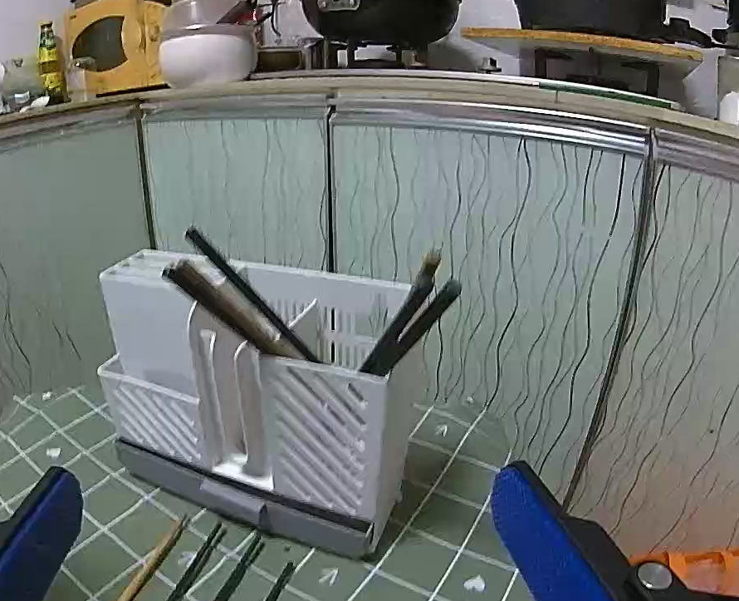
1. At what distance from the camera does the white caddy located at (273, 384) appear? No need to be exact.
12 in
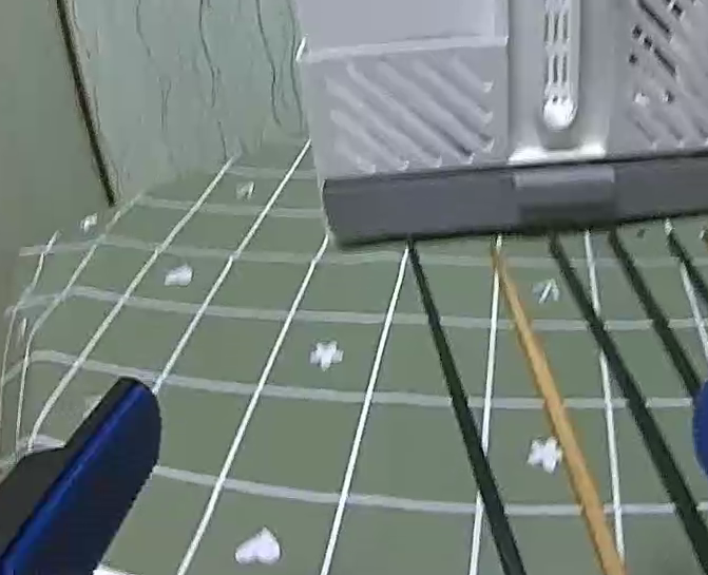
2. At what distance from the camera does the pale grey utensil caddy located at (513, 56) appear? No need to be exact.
12 in
